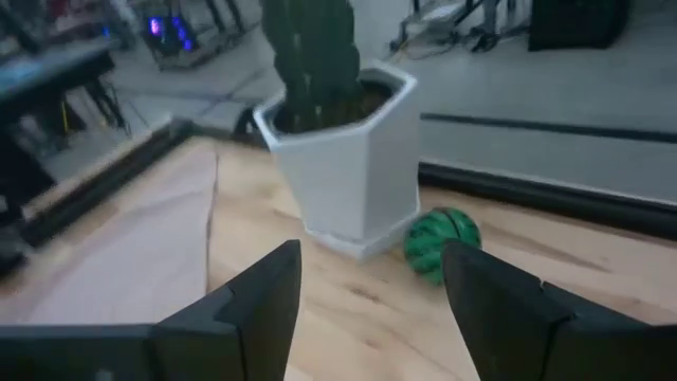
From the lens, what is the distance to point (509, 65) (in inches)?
91.37

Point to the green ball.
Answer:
(442, 243)

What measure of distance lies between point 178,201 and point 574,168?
5.391ft

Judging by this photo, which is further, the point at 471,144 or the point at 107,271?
the point at 471,144

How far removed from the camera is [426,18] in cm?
298.0

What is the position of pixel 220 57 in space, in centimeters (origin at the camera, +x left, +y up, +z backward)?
(147.9, 167.3, -424.5)

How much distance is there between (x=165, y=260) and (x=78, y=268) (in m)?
0.131

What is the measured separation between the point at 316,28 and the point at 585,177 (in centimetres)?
163.7

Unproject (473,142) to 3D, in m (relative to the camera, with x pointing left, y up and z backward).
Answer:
(-0.712, 0.270, -1.836)

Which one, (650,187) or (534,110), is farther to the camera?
(534,110)

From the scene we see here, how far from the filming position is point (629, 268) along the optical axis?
0.260m

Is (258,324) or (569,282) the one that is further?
(569,282)

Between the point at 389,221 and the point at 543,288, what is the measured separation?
0.250m

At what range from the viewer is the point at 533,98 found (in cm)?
197.4

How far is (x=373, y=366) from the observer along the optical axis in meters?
0.257

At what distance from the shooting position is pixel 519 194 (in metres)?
0.324

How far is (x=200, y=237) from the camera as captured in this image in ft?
1.383

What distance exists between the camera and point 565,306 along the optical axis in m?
0.063
